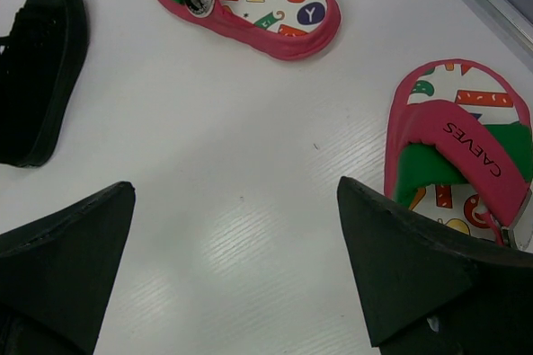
Tell me whether the jaws would still fall short of the black shoe at <34, 65> once pushed 20 cm along their axis. Answer yes or no.
Answer: Yes
Is the black shoe at <34, 65> positioned to the left or right of the gripper in this frame?
Answer: Left
